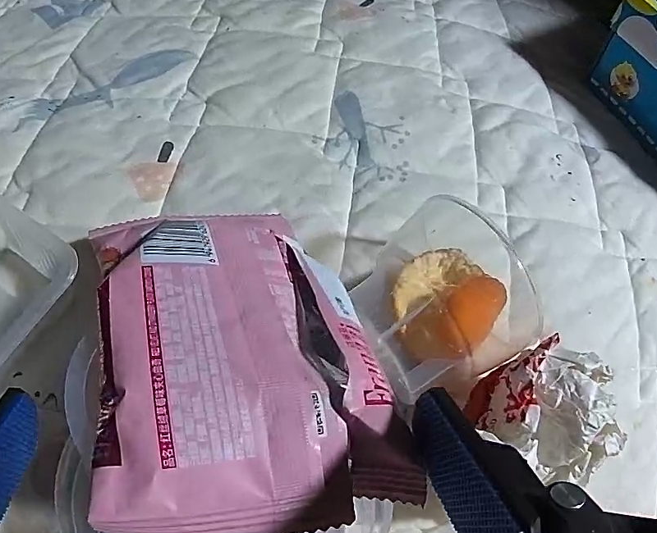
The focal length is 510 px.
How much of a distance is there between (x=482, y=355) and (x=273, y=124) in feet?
0.47

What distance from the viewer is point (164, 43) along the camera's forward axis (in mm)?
256

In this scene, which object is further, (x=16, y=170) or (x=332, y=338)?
(x=16, y=170)

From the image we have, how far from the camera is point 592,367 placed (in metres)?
0.15

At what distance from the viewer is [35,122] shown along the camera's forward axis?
0.21 m

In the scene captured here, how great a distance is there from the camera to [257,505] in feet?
0.33

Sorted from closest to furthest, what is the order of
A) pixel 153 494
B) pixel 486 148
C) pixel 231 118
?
pixel 153 494, pixel 231 118, pixel 486 148

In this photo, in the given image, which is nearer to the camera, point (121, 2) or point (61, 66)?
point (61, 66)

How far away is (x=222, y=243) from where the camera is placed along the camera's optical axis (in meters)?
0.15

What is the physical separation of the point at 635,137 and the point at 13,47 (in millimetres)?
404

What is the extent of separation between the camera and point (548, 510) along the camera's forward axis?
7.4cm

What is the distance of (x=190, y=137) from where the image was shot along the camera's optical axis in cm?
22.5

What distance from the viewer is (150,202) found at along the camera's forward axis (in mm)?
203

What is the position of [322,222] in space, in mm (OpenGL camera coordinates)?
(-2, 18, -214)

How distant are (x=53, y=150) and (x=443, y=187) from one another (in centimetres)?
18.6

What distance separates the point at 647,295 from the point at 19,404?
0.907 feet

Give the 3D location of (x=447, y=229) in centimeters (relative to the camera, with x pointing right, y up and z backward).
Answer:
(5.5, 1.6, -22.5)

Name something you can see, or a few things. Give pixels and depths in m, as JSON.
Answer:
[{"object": "red wrapper", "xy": [559, 412], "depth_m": 0.140}, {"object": "pink snack wrapper", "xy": [222, 380], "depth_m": 0.111}]
